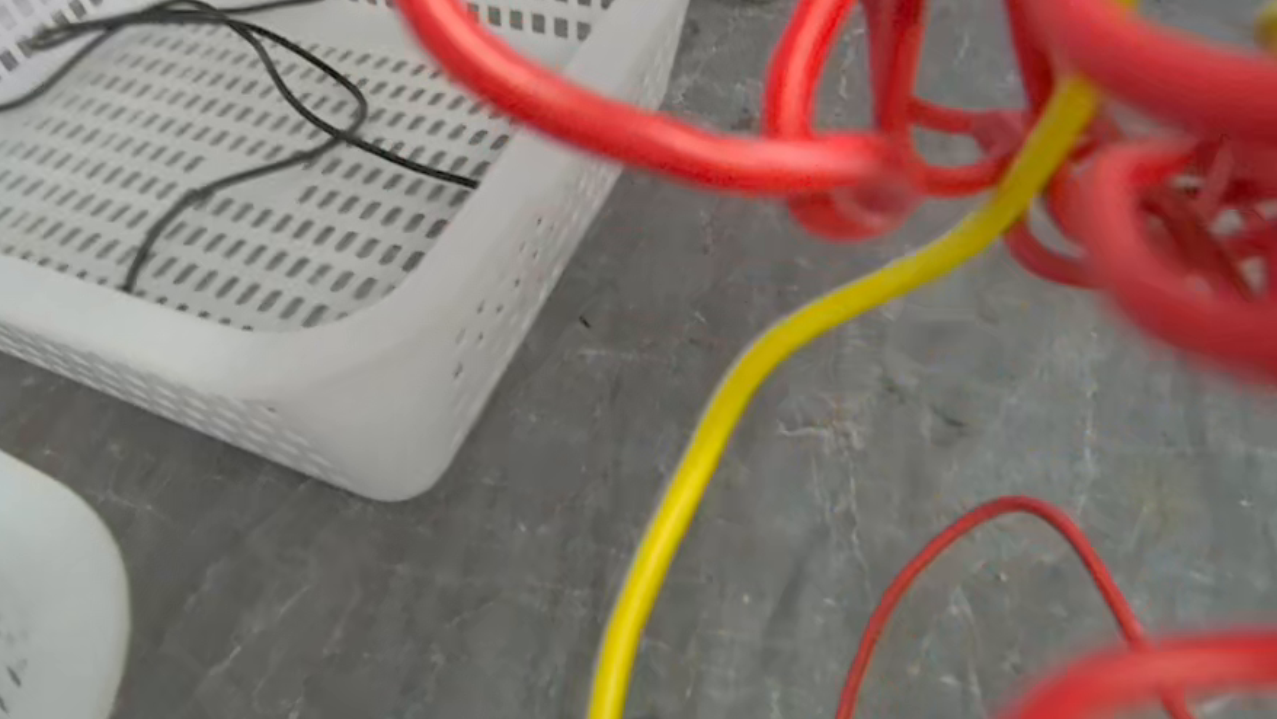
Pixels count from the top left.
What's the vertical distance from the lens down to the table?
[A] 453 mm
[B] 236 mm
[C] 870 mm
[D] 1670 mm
B
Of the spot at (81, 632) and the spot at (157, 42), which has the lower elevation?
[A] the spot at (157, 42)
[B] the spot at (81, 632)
A
